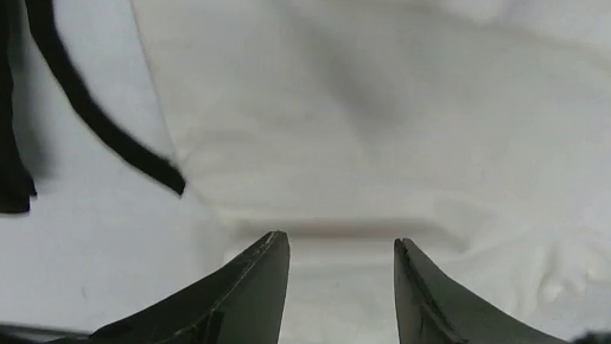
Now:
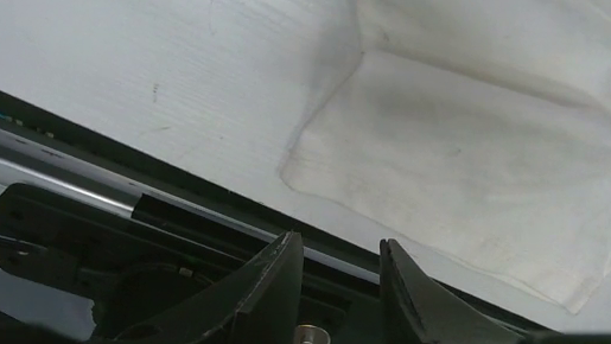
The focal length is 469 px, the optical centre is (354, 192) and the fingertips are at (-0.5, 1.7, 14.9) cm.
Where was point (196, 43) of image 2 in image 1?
[101, 259]
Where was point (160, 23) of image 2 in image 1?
[68, 253]
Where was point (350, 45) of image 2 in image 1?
[219, 231]
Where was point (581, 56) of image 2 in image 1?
[406, 198]
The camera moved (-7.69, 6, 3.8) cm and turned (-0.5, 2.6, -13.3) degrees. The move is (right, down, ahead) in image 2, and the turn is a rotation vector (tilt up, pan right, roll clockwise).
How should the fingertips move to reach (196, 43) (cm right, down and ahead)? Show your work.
Same point in image 1: (101, 259)
Lens distortion: small
With the camera's turn undone = (101, 259) rotated by (0.5, -2.6, 13.3) degrees = (65, 193)
Shift in y = 193 − 43 = 150 px
Pixels from centre = 193 − 192 = 1 px
Depth = (focal length × move down − pixels from centre × move ahead) ÷ shift = (469 × 6 − 1 × 3.8) ÷ 150 = (2814 − 3.8) ÷ 150 = 2810.2 ÷ 150 = 18.7 cm
Right of the camera = (x − centre x) × depth ÷ focal length = (196 − 354) × 18.7 ÷ 469 = -6.3 cm
Down from the camera = (y − centre y) × depth ÷ focal length = (43 − 192) × 18.7 ÷ 469 = -5.9 cm
From the fingertips = (right, down, depth) − fingertips = (-6.3, -5.9, 18.7) − (-0.5, 1.7, 14.9) = (-5.8, -7.6, 3.8) cm
Is that point where the fingertips would close? no
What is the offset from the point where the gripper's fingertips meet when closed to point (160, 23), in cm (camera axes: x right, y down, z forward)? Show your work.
Same point in image 1: (68, 253)
Lens distortion: small
With the camera's turn undone = (68, 253) rotated by (0.5, -2.6, 13.3) degrees = (32, 179)
Shift in y = 179 − 23 = 156 px
Pixels from centre = 179 − 192 = -13 px
Depth = (focal length × move down − pixels from centre × move ahead) ÷ shift = (469 × 6 − (-13) × 3.8) ÷ 156 = (2814 − (-49.4)) ÷ 156 = 2863.4 ÷ 156 = 18.4 cm
Right of the camera ≈ -7.7 cm
Down from the camera ≈ -6.7 cm
From the fingertips = (right, down, depth) − fingertips = (-7.7, -6.7, 18.4) − (-0.5, 1.7, 14.9) = (-7.2, -8.4, 3.5) cm
Is that point where the fingertips would close? no
